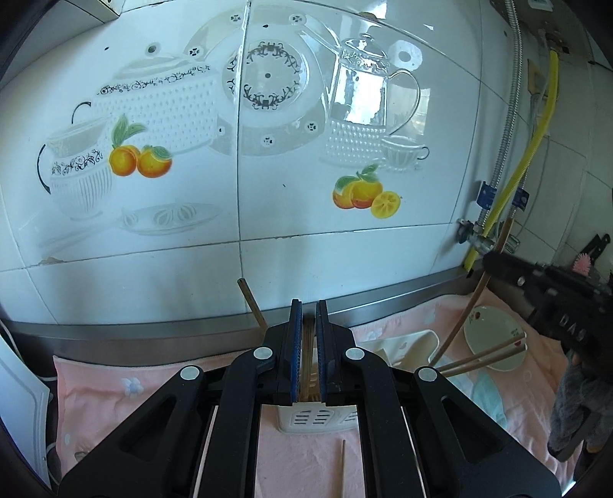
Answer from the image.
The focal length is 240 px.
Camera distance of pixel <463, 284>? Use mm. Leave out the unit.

436

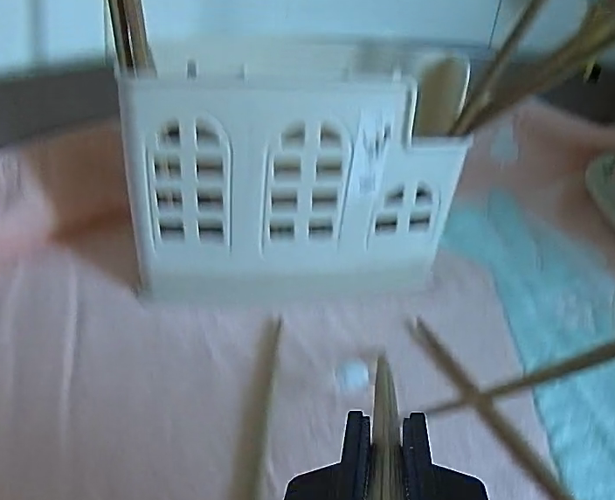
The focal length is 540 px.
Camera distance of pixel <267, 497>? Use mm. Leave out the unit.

225

